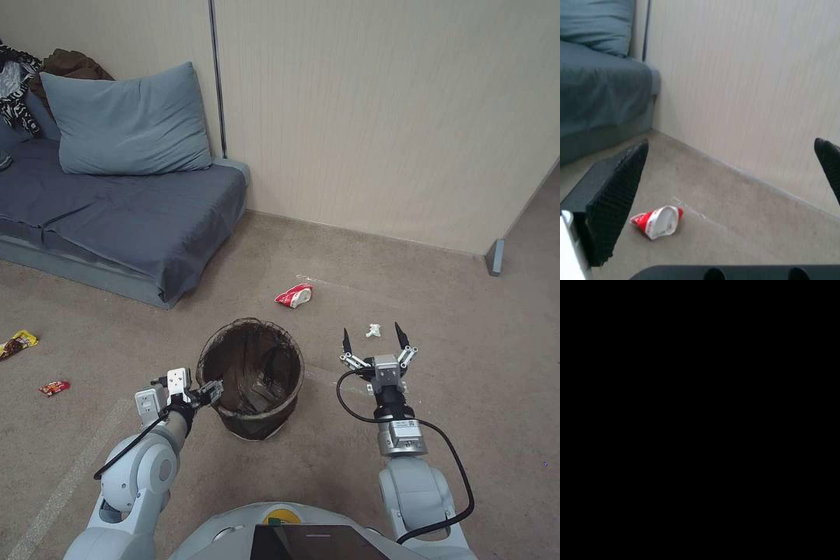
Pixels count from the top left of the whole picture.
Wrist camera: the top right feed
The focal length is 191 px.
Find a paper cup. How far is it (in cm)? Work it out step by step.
Location: (657, 221)
Edges: (639, 229), (682, 215)
Size in the image = √((682 - 639)² + (229 - 215)²) = 45 px
Real size ≈ 13.4 cm
Depth = focal length · real size / size in the image = 191 · 13.4 / 45 = 56.9 cm
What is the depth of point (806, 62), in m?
0.866
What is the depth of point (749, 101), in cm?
99.1
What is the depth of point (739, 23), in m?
0.926
